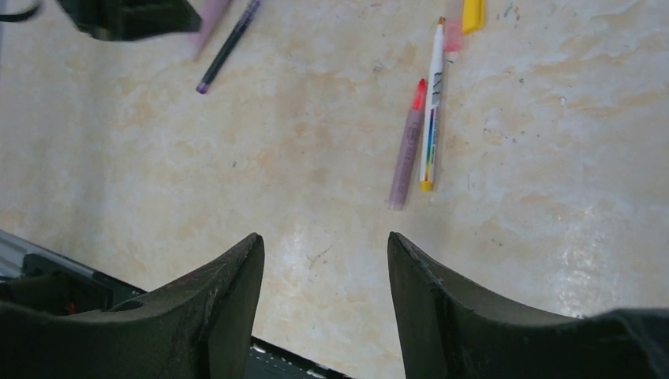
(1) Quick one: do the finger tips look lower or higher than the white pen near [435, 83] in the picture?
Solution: Lower
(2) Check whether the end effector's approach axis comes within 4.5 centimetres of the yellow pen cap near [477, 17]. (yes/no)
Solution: No
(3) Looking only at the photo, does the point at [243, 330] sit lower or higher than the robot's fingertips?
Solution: Lower
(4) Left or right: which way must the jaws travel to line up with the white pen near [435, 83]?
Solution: Right
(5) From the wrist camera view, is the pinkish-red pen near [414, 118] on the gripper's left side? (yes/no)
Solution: No
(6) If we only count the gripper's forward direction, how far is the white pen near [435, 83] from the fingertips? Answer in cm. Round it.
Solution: 15 centimetres
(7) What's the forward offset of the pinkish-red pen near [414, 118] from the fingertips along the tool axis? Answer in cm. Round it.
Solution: 13 centimetres
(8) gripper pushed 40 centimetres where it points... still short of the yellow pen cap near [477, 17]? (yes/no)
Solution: No
